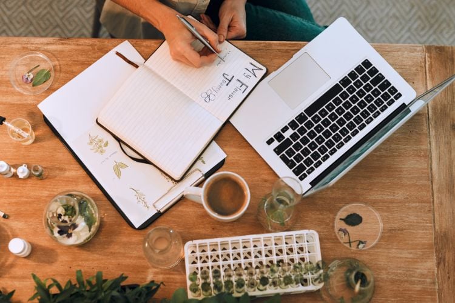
What is the depth value of the open notebook? (in inches)
=> Around 42.3 inches.
Camera distance of the white coffee mug? (in inches)
=> Around 39.8 inches.
Estimate how far the open notebook @ (178, 105) lies from the white coffee mug @ (221, 185) in the physical scene. (in inches)
=> Around 7.0 inches.
what depth is the laptop keyboard at
(in inches)
=> Around 42.3 inches.
Does the white plastic tray sit beyond the 20 inches mark from the camera?
=> Yes.
Estimate the camera's range to the glass terrarium bowl @ (71, 218). (in inches)
=> Around 40.1 inches.
